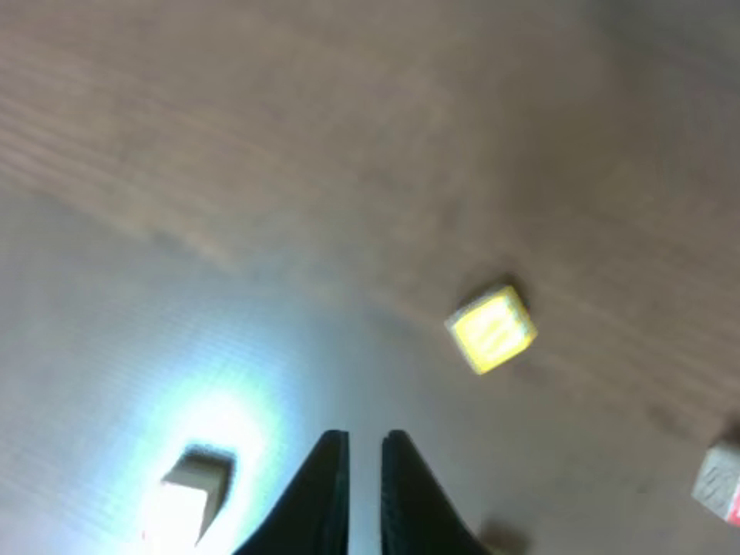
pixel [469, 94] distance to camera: 28.3 centimetres
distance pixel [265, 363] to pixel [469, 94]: 19.2 centimetres
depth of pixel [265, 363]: 29.0 centimetres
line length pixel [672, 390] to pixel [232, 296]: 25.7 centimetres
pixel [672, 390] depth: 28.4 centimetres
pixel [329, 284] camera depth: 28.8 centimetres
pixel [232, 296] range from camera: 29.0 centimetres
